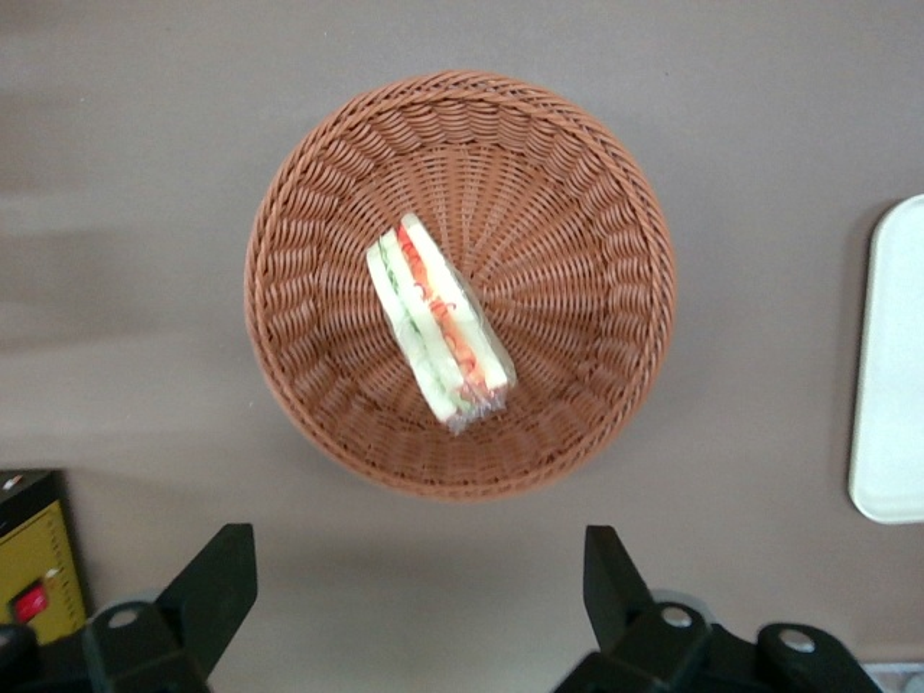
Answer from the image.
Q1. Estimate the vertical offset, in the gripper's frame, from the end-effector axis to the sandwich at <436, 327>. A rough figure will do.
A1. Up 4 cm.

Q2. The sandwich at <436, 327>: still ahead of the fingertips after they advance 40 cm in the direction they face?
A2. No.

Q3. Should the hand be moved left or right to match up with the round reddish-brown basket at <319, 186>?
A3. Left.

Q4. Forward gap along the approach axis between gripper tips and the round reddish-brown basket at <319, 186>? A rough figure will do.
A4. 24 cm.

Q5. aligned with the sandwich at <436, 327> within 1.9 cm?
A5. No.

